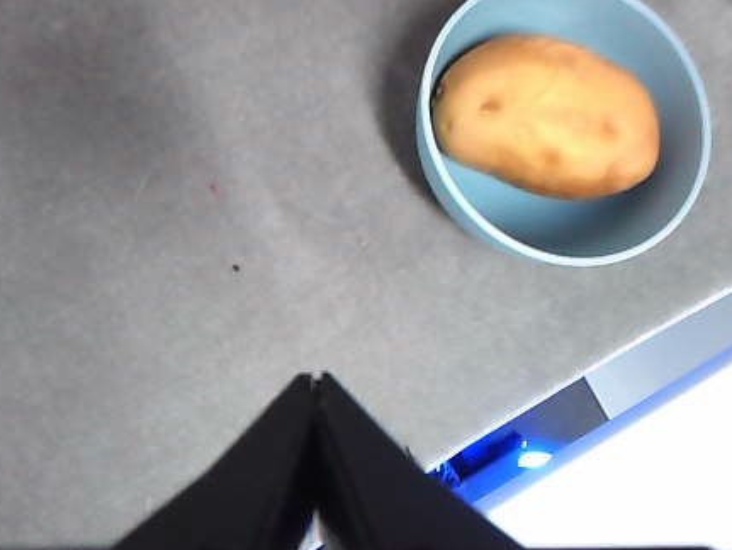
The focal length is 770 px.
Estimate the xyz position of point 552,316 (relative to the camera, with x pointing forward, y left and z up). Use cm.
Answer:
(35.4, -8.3, -1.8)

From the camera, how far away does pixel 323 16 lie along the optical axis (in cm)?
34.8

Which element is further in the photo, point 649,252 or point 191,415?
point 649,252

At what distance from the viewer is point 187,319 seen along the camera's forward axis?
0.32m

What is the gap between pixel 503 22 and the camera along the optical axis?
1.068ft

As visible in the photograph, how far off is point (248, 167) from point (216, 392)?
0.319ft

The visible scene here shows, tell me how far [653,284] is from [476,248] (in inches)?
3.37

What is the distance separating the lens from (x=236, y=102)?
33.3cm

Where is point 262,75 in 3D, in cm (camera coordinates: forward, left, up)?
(33.7, 4.6, 8.9)

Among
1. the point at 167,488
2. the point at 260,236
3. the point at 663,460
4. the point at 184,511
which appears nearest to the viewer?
the point at 184,511

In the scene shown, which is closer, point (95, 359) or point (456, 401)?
point (95, 359)

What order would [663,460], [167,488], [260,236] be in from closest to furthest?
[167,488]
[260,236]
[663,460]

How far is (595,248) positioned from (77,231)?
20.9 centimetres

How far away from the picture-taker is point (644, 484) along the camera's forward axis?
1.165ft

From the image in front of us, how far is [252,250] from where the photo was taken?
1.069ft

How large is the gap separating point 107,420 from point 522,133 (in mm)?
199

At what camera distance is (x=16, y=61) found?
12.34 inches

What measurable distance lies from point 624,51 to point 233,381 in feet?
0.71

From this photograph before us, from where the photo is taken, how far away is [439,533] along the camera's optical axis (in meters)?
0.08

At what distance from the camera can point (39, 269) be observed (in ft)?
1.00

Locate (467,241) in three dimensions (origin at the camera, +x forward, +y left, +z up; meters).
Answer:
(0.350, -0.046, 0.015)

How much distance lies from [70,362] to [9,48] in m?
0.14

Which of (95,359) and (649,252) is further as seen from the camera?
(649,252)
